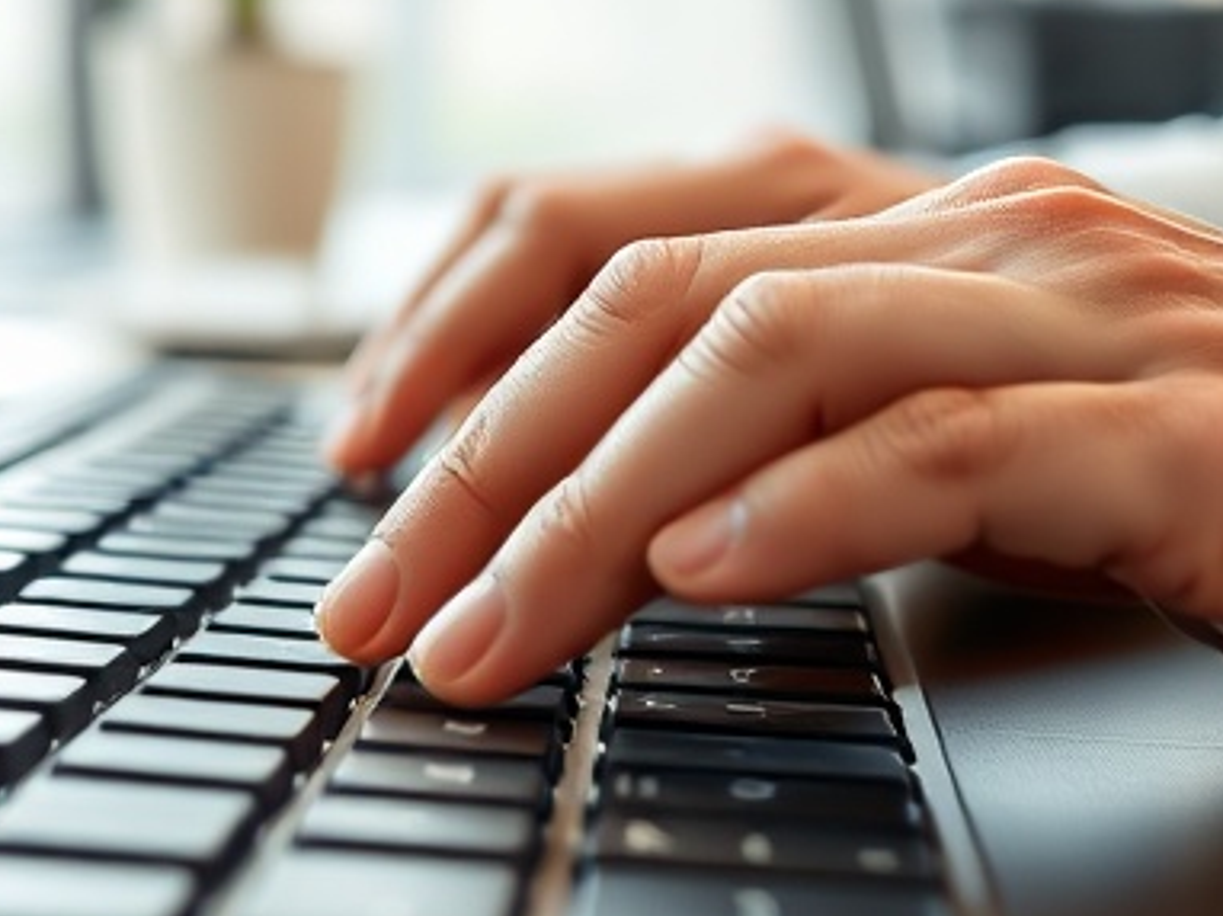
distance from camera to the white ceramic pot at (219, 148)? 4.9 ft.
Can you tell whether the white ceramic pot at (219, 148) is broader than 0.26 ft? Yes.
